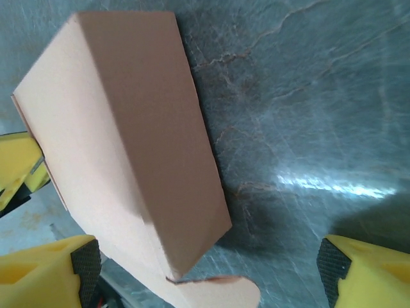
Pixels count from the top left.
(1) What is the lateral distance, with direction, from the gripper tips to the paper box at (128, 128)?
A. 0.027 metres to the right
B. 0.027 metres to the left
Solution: B
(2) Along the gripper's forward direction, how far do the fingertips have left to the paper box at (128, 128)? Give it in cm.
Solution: 1.1 centimetres
